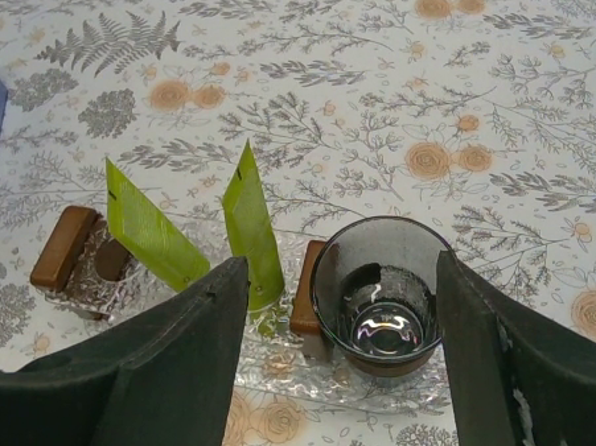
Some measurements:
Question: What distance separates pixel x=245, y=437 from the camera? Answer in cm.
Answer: 35.8 cm, roughly.

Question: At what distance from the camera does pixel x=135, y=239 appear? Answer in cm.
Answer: Maybe 27.0 cm.

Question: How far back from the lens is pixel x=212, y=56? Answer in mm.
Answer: Somewhere near 541 mm.

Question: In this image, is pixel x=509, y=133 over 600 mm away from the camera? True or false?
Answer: False

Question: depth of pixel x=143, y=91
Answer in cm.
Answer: About 52.8 cm.

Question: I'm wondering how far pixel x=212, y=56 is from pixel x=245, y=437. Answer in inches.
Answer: Somewhere around 14.6 in.

